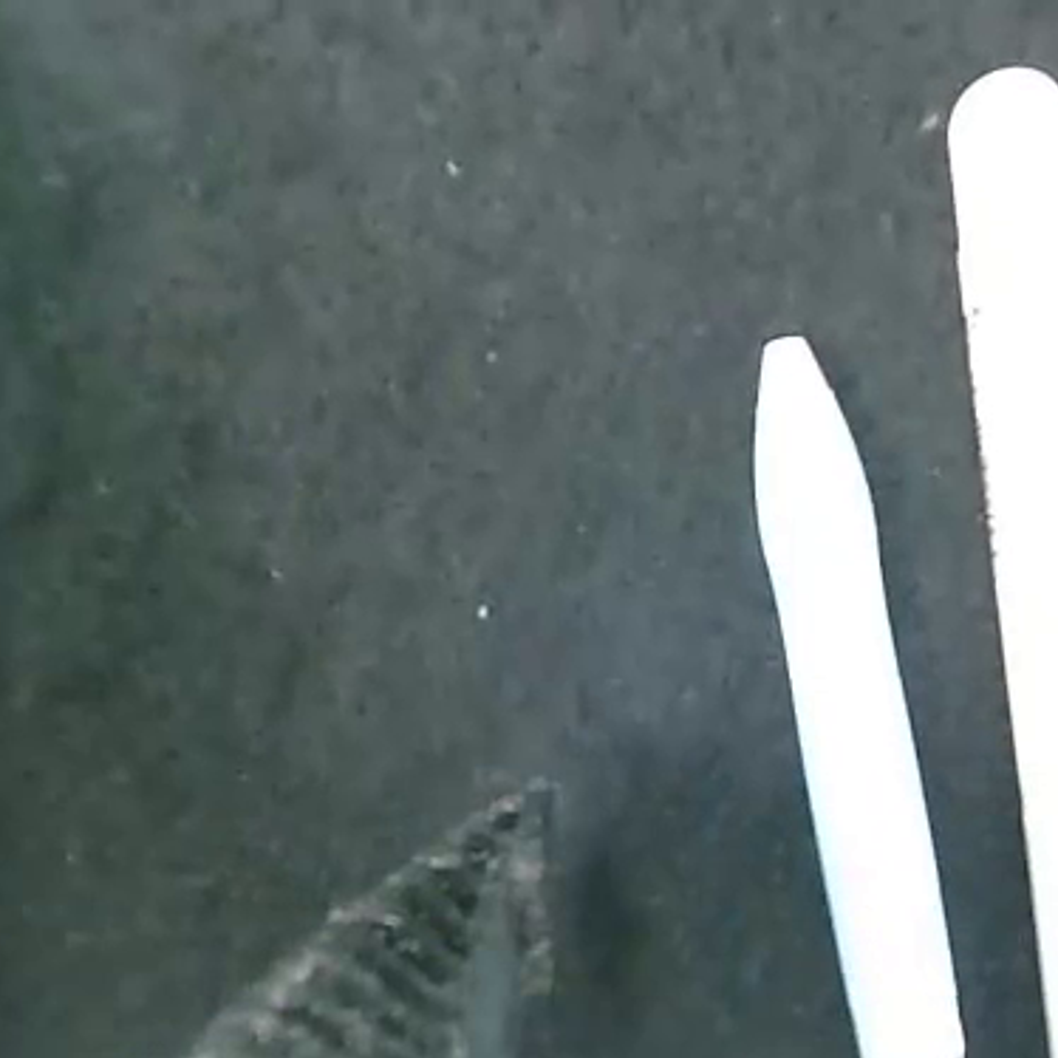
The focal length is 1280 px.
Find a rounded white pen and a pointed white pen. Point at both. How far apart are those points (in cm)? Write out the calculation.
Rounded white pen: pixel (1056, 567), depth ≈ 13.5 cm
Pointed white pen: pixel (850, 768), depth ≈ 13.4 cm
Gap in the image plane ≈ 3.0 cm
Depth gap = 13.5 - 13.4 = 0.1 cm
Straight-line distance = sqrt(gap in the image plane^2 + depth gap^2) = sqrt(3.0^2 + 0.1^2) = 3.0 cm
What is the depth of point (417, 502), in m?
0.13
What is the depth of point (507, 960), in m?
0.11
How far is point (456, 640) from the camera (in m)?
0.13
